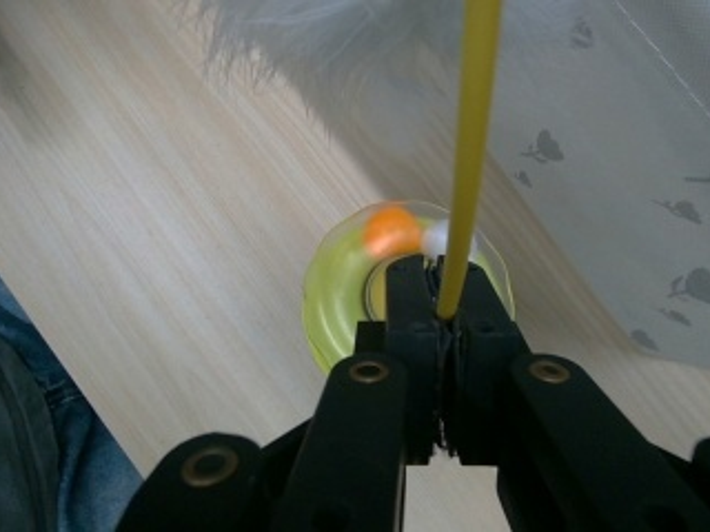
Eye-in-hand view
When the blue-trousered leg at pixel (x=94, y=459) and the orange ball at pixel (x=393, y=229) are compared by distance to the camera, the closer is the orange ball.
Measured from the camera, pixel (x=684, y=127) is 6.3in away.
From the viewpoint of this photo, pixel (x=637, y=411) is 12.3in away.
